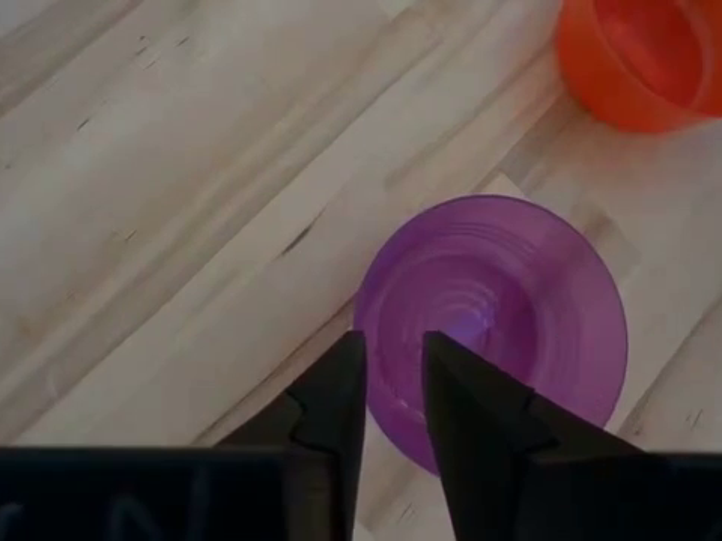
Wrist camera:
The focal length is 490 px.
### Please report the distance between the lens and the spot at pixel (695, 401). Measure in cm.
25.8 cm

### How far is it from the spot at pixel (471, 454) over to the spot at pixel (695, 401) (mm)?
247 mm

